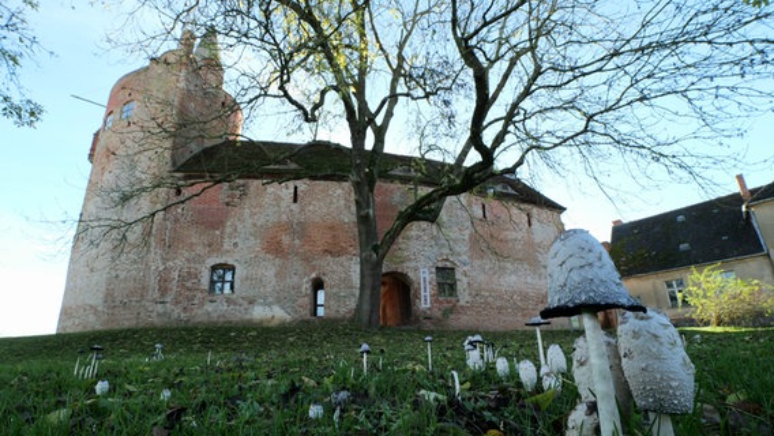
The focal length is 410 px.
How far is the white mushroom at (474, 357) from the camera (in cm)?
338.3
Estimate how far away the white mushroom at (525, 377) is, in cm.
241.7
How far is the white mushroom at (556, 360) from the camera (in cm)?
278.1
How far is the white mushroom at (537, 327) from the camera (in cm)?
293.9
